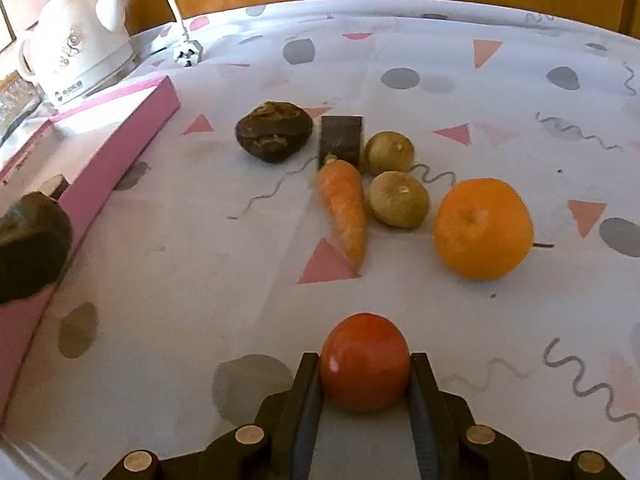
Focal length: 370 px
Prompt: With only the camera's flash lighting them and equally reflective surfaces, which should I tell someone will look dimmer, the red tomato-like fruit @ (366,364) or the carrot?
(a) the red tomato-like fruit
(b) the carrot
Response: b

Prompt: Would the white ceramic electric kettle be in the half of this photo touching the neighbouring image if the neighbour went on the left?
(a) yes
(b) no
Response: a

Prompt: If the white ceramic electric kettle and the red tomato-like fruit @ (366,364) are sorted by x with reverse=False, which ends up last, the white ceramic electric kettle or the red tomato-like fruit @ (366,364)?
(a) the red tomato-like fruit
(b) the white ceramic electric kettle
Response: a

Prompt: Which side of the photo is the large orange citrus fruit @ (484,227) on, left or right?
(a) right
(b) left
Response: a

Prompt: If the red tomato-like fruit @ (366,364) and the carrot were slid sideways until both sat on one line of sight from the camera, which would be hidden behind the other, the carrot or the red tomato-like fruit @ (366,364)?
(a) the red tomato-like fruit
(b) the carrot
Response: b

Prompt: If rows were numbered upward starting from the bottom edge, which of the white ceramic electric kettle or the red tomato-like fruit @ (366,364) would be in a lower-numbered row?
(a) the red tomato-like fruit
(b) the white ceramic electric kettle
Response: a

